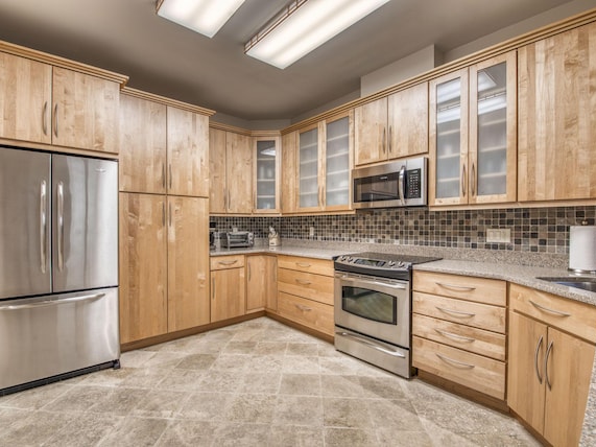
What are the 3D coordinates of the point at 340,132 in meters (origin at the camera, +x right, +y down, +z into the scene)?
(0.46, -0.99, 3.30)

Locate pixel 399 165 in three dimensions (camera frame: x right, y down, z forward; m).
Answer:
(0.89, -0.51, 2.70)

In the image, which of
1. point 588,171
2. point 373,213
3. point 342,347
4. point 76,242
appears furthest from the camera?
point 373,213

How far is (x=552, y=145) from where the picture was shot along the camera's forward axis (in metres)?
1.98

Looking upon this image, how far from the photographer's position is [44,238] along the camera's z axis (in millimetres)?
2088

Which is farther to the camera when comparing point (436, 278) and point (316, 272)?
point (316, 272)

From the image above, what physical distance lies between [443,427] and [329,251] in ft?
6.75

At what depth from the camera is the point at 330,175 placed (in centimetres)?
341

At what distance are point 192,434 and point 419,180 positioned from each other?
2.43m

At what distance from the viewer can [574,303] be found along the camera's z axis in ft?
4.82

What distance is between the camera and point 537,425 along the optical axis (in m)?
1.66

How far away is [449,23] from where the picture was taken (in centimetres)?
235

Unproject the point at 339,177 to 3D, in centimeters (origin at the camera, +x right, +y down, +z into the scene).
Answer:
(45, -51, 331)

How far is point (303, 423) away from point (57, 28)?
3.35 metres

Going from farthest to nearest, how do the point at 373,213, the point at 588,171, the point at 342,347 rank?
the point at 373,213 → the point at 342,347 → the point at 588,171

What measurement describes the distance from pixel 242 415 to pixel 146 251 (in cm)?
171

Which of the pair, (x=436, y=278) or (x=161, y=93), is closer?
(x=436, y=278)

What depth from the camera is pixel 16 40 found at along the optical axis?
7.75ft

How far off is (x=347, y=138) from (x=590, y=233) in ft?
6.75

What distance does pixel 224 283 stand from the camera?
11.2 feet

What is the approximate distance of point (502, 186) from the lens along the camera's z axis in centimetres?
220

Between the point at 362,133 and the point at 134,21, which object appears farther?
the point at 362,133

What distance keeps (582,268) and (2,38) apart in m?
4.60
